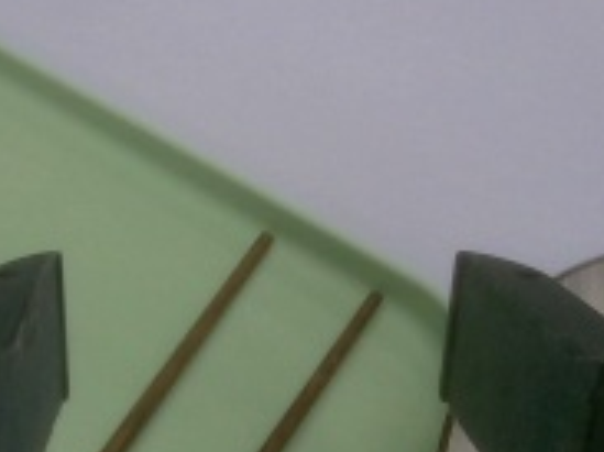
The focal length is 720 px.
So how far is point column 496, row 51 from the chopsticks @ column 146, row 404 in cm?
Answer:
Roughly 20.7 cm.
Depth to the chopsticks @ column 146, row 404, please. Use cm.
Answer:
About 19.3 cm from the camera.
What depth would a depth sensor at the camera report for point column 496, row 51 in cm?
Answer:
31.0 cm from the camera.
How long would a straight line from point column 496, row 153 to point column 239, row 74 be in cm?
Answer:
Around 10.3 cm, point to point.
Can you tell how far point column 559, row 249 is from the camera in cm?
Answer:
The depth is 24.5 cm.
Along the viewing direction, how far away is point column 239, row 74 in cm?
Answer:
Its depth is about 29.2 cm.
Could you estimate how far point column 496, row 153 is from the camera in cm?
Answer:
27.2 cm.
